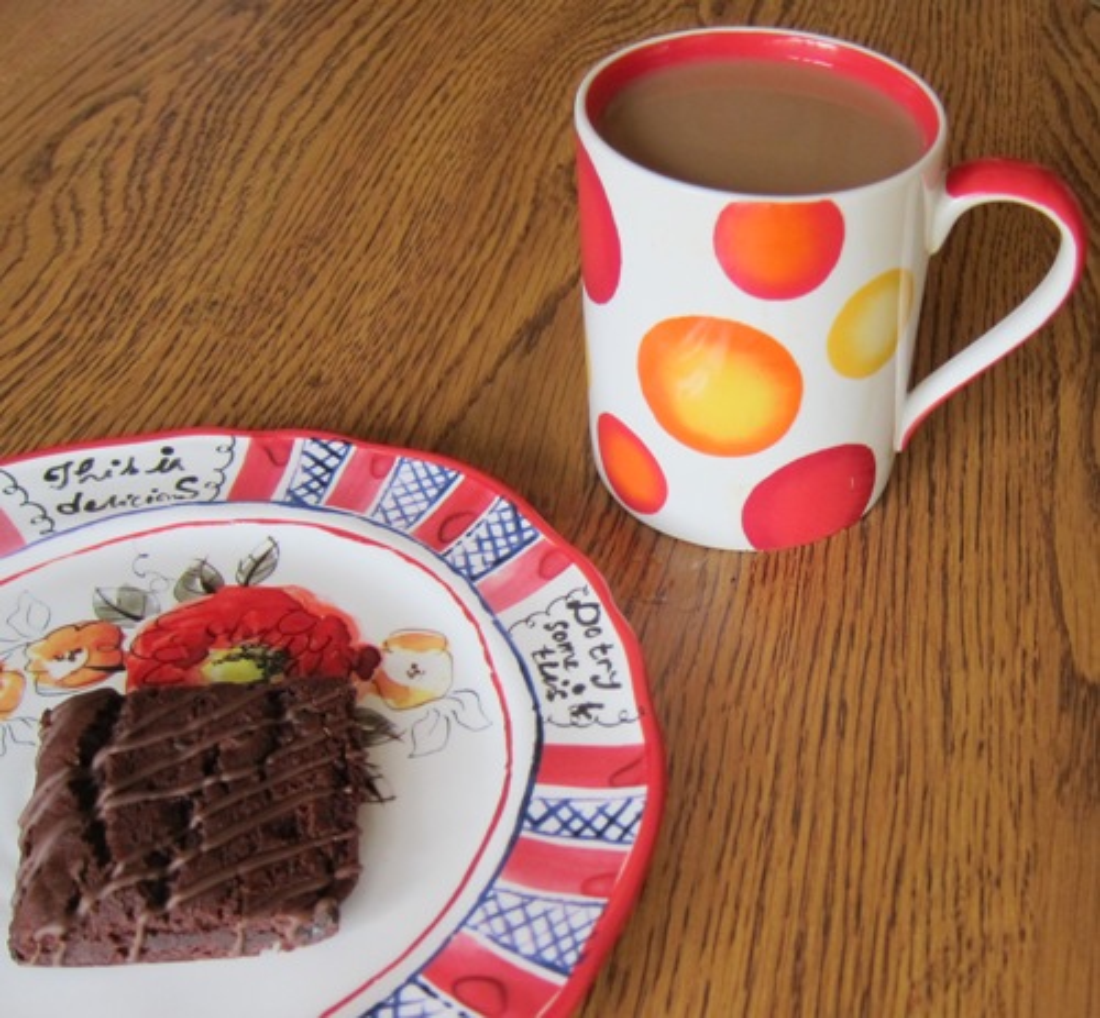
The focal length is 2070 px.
| the mug handle at <1032, 306> major axis length | 74 millimetres |
| the red mug rim at <768, 51> estimated length | 83 millimetres |
| the mug handle at <1032, 306> measured width | 35 millimetres |
| estimated 3D distance, the mug handle at <1032, 306> to the red mug rim at <768, 51> | 91 millimetres |
